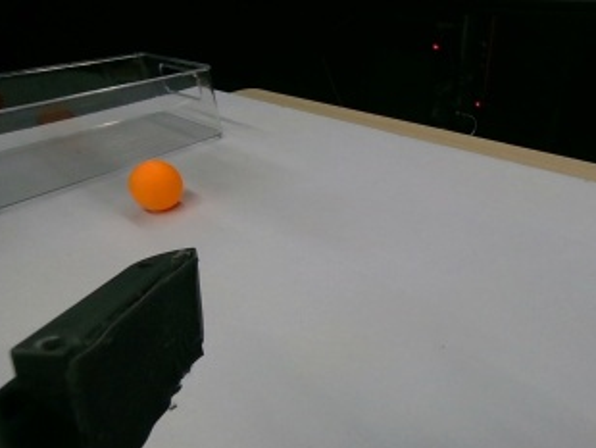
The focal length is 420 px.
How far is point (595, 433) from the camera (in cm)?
17.6
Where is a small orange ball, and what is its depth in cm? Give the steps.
Location: (154, 177)
Edges: (156, 160), (156, 210)
Size in the image = 210 - 160 = 50 px
Real size ≈ 4.0 cm
Depth = focal length × real size / size in the image = 420 × 4.0 / 50 = 33.6 cm
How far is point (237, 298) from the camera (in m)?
0.252
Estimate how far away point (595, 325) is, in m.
0.229
